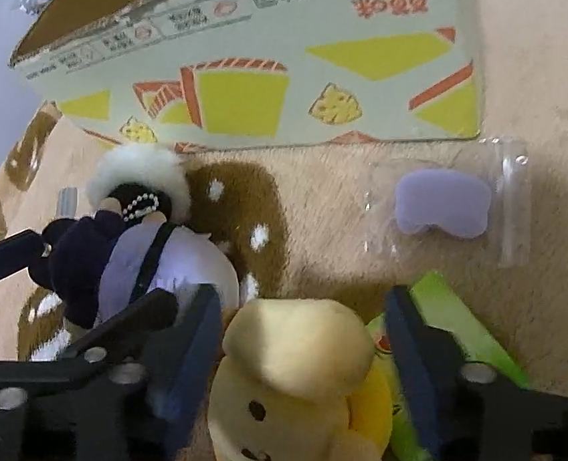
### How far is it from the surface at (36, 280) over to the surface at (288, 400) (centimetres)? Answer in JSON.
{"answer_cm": 15.7}

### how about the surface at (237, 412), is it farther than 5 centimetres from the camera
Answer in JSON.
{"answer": true}

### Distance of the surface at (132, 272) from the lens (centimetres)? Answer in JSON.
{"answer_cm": 16.9}

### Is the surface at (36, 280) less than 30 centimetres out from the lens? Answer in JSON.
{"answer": true}

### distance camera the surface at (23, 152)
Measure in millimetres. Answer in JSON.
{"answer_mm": 390}

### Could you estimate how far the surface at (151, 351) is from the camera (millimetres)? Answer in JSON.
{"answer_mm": 89}

